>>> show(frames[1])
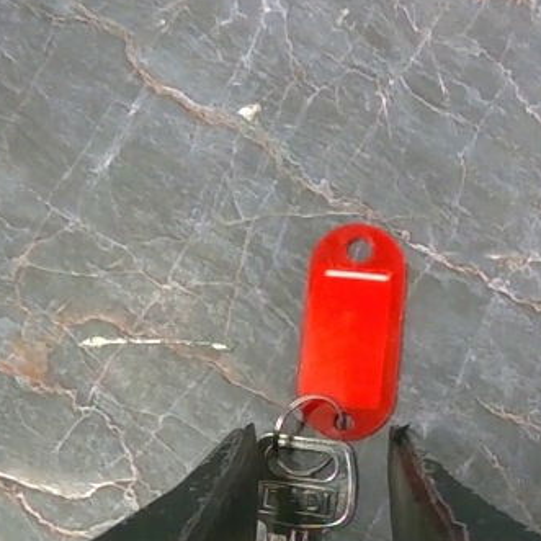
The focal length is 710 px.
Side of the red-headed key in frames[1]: right.
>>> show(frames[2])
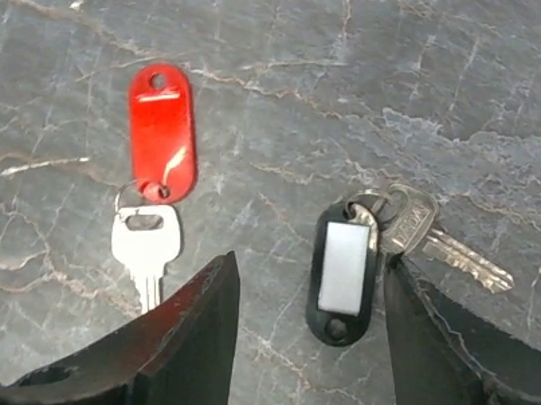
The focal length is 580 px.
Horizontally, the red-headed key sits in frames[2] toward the left.
